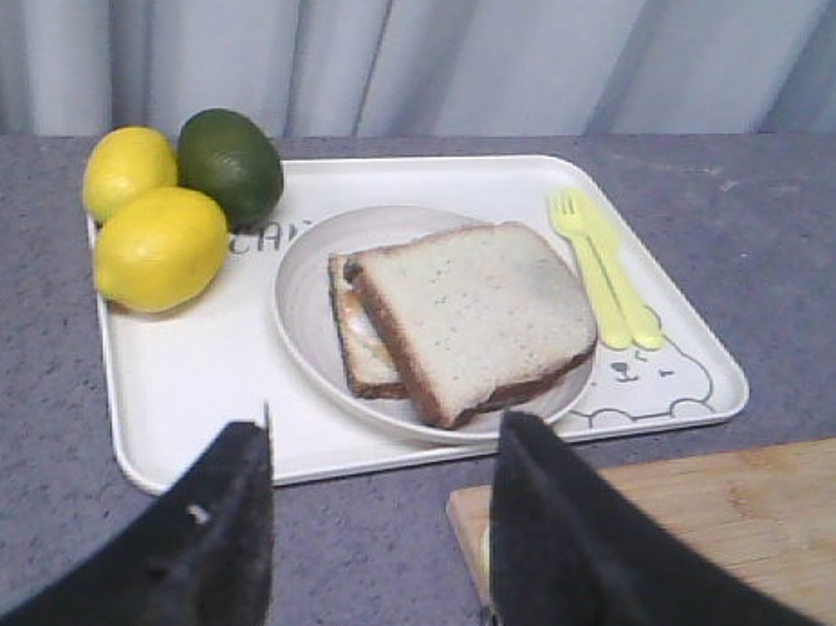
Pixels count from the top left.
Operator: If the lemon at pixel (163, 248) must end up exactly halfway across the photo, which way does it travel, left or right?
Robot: right
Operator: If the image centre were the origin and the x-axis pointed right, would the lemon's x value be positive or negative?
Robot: negative
